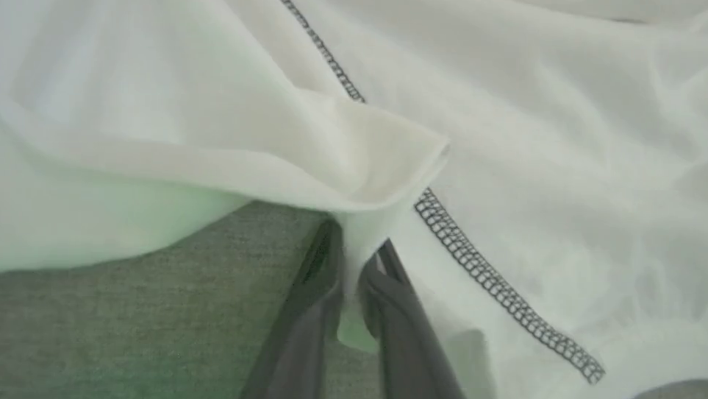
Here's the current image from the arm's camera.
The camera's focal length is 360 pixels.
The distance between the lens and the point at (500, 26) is 6.5 inches.
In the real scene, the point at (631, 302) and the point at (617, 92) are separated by 3.9 inches, point to point.
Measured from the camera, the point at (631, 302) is 6.4 inches away.
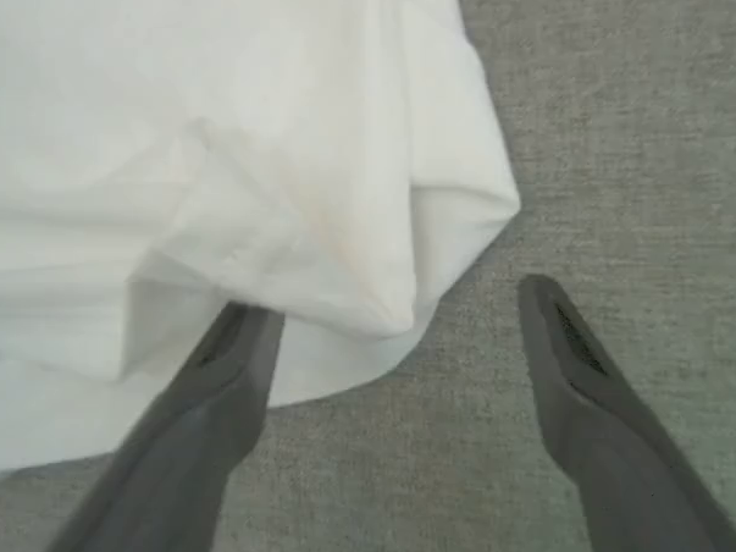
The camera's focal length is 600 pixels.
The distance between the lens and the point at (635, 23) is 3.8 inches.
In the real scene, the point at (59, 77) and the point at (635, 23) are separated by 4.8 inches, point to point.
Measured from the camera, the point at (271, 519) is 4.8 inches away.
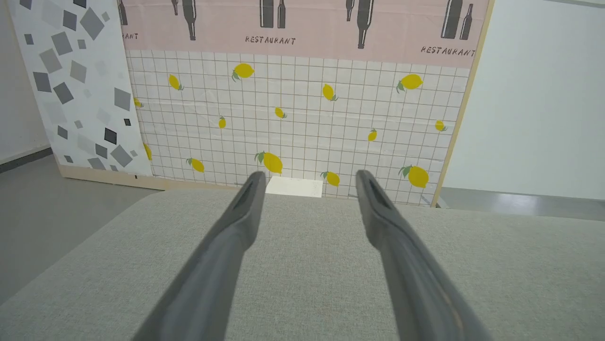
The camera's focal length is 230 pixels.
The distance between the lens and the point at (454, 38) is 29.1 inches.
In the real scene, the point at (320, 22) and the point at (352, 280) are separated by 30.9 inches, point to point.
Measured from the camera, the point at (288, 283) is 10.5 inches away.
